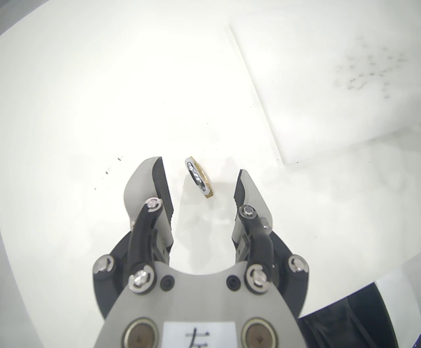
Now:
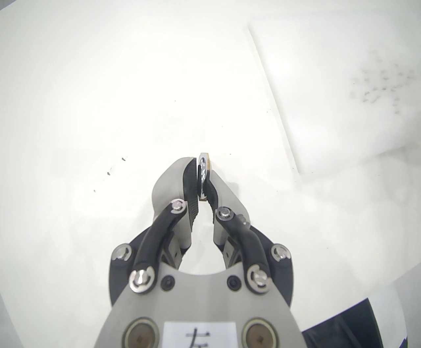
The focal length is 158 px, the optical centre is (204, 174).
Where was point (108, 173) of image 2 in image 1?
[107, 172]
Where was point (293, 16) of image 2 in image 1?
[273, 11]
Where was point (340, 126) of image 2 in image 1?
[325, 115]
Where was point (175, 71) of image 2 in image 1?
[162, 75]
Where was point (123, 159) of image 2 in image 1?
[118, 158]
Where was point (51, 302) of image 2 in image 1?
[61, 292]
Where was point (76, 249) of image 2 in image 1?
[81, 243]
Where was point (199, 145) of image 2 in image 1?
[186, 143]
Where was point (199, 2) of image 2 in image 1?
[182, 8]
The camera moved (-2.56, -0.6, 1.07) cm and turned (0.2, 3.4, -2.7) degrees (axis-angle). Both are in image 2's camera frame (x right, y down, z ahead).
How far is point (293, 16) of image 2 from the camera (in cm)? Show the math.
In image 1: (273, 11)
Lens distortion: too large to triangulate
Estimated depth ≈ 18.9 cm
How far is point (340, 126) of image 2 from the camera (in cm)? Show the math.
In image 1: (325, 115)
Lens distortion: too large to triangulate
Estimated depth ≈ 17.8 cm
